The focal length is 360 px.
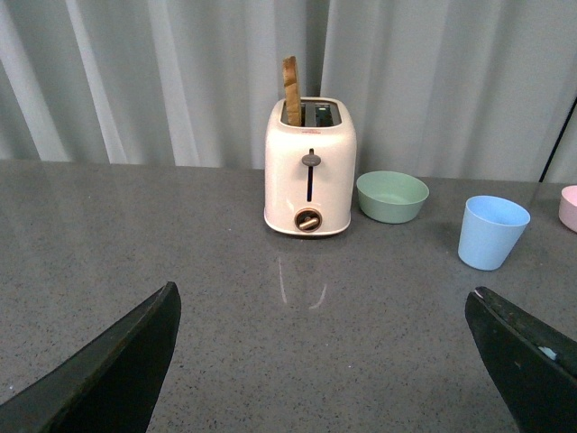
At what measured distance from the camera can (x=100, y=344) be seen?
0.241 feet

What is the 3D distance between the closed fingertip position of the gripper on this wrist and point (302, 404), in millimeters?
269

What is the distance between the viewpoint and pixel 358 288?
18.27 inches

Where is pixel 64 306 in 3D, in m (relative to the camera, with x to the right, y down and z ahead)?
(-0.270, 0.103, 0.431)

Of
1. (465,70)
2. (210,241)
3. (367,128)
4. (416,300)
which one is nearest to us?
(416,300)

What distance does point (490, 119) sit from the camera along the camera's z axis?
0.696 m

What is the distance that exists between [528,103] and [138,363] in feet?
2.630

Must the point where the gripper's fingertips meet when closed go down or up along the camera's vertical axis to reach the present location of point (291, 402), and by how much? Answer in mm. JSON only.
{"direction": "down", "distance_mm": 145}

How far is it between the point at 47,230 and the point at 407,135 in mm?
669

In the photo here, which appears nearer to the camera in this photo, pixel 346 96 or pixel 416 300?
pixel 416 300

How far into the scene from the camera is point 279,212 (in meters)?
0.529

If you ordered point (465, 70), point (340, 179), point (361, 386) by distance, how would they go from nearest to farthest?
1. point (361, 386)
2. point (340, 179)
3. point (465, 70)

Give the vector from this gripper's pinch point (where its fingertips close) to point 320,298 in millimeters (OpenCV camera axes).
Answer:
(31, 74, 346)

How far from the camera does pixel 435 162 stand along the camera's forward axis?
0.764 m

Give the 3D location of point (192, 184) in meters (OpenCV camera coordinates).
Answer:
(-0.193, -0.074, 0.727)

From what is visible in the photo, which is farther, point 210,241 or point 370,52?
point 370,52

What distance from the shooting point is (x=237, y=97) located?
0.717m

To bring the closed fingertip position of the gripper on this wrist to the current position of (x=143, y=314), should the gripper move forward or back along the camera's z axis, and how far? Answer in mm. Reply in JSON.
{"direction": "back", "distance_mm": 18}

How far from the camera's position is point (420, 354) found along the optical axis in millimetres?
376

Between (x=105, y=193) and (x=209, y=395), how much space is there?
49.8 cm

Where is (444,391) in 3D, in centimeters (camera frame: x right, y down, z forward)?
(14.8, 16.2, 34.0)

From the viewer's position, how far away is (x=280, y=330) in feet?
1.318

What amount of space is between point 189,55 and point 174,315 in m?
0.655

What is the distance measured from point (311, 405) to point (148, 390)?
0.281 m

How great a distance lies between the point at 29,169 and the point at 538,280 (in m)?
0.979

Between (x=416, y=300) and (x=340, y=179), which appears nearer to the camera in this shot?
(x=416, y=300)

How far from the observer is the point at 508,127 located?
0.698 meters
